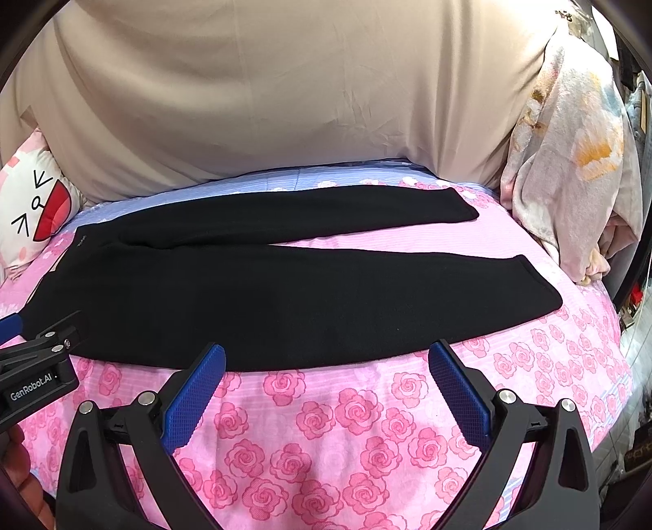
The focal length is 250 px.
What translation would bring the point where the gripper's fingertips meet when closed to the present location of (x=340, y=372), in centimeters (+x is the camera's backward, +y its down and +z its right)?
(-7.8, 4.8, 0.8)

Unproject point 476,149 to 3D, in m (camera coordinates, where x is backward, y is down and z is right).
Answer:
(-0.481, -0.304, 0.358)

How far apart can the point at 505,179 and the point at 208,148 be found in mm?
665

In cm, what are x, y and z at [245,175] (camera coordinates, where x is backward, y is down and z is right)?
(-53.8, -23.2, -19.6)

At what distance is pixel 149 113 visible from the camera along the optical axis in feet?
1.03

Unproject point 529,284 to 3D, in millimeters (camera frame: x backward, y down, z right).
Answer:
(-285, 15, 293)

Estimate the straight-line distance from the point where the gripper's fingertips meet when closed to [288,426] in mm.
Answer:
94

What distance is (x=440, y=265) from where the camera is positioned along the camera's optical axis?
307mm

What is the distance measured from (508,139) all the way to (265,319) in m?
0.68

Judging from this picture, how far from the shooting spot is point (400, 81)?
1.213 feet

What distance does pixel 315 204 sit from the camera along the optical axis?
0.40m

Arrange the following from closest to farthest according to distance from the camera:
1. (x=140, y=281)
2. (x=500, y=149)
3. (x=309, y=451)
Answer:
(x=309, y=451) < (x=140, y=281) < (x=500, y=149)

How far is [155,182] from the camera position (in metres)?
0.48

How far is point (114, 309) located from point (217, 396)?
183 millimetres

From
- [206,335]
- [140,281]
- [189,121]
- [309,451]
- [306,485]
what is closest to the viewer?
[306,485]

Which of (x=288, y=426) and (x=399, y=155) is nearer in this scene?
(x=288, y=426)

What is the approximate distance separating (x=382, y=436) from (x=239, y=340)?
149 millimetres

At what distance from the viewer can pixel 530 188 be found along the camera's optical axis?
411 mm

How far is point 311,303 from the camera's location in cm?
25.4

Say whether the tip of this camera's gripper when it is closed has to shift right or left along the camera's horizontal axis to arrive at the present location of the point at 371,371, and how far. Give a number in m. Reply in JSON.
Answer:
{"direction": "right", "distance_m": 0.036}

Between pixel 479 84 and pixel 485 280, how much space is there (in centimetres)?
44.3

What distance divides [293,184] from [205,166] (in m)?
0.20

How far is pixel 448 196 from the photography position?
47.2cm

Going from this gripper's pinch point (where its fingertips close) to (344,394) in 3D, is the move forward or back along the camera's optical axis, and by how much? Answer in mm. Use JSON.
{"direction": "forward", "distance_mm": 60}

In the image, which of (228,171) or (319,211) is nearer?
(319,211)

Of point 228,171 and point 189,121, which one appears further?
point 228,171

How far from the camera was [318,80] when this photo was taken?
13.56 inches
